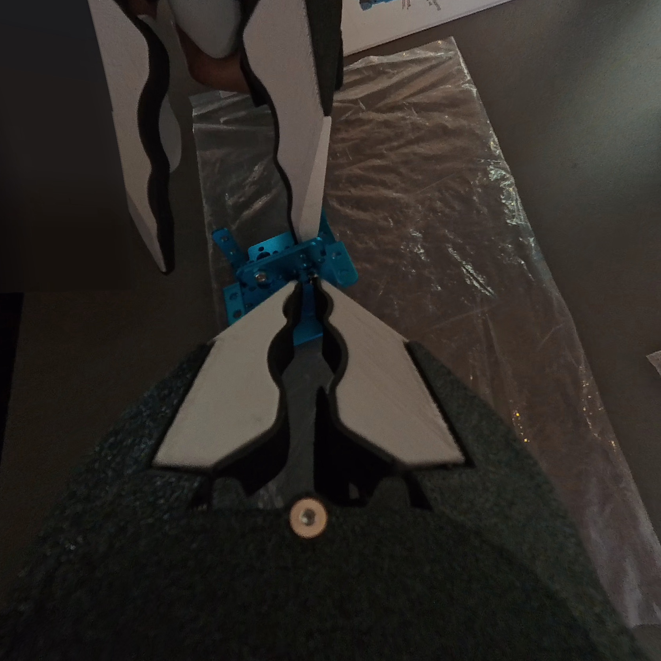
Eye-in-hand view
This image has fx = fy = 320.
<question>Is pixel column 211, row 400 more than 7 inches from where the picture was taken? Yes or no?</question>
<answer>no</answer>
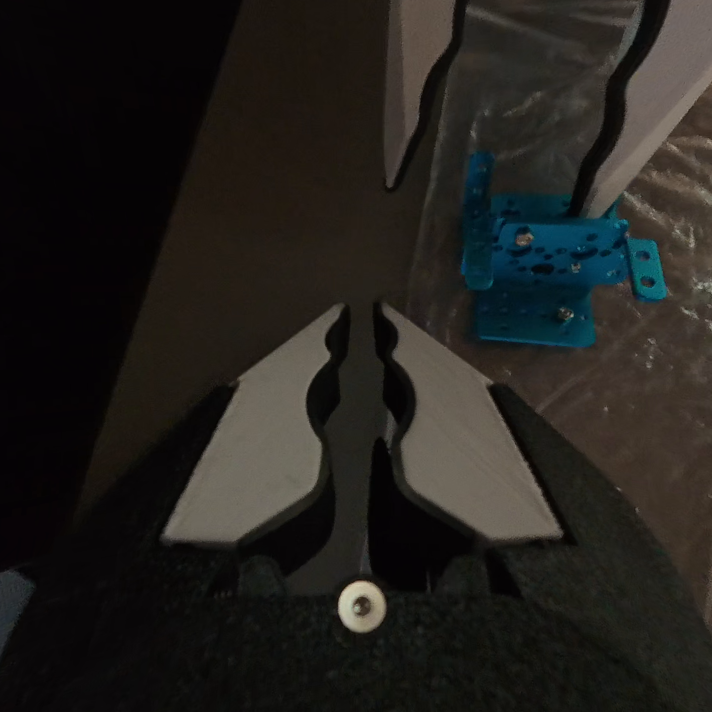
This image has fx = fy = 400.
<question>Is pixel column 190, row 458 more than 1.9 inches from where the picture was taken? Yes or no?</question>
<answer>yes</answer>
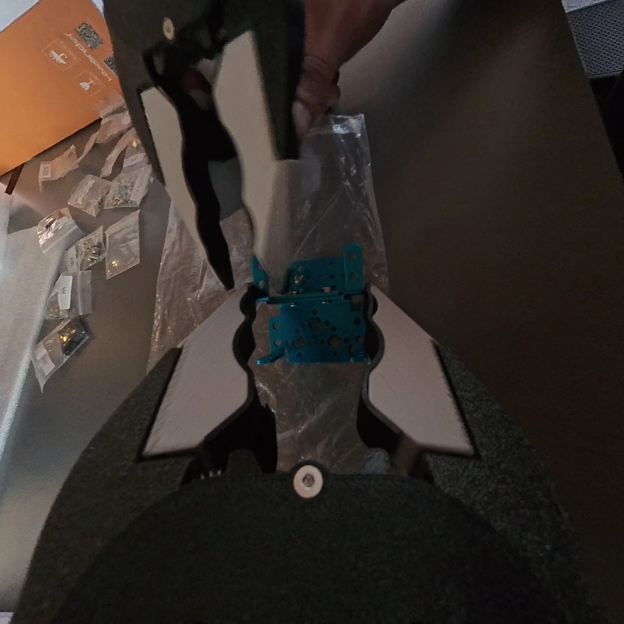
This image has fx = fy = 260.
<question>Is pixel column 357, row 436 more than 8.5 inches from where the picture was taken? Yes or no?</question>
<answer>no</answer>
